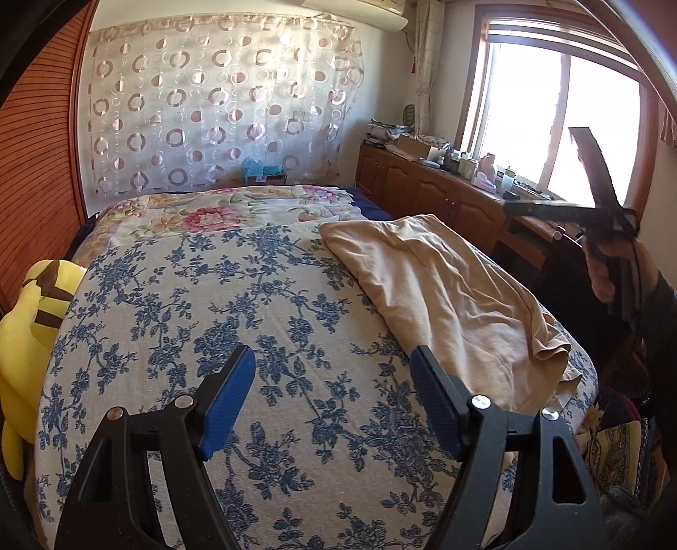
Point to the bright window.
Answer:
(563,123)

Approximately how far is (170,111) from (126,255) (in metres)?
1.75

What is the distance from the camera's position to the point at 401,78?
177.6 cm

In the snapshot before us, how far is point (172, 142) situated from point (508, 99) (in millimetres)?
2471

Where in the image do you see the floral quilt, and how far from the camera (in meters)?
[220, 216], 0.985 meters

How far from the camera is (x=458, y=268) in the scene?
1.087ft

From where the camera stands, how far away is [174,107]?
1268 mm

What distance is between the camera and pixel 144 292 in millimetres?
241

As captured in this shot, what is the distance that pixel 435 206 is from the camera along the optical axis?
1572 millimetres

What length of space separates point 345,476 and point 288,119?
2132 millimetres

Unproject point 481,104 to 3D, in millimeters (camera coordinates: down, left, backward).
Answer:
(-1372, -1148, -1391)

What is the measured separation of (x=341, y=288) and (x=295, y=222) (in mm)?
805

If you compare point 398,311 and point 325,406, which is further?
point 398,311

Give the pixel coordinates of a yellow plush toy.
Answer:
(26, 339)

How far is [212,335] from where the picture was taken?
0.21m

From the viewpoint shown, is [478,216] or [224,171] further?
[224,171]

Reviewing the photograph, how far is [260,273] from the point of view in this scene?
29.5 centimetres

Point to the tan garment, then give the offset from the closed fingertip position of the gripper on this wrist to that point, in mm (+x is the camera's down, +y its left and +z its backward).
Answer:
(444,292), offset (-25, -136, -161)

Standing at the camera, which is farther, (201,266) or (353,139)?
(353,139)

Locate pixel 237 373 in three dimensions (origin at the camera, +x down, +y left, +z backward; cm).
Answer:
(3.4, 3.5, -9.0)

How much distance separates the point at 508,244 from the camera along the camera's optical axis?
1152 millimetres

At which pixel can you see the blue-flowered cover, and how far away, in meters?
[212,339], 0.211 meters
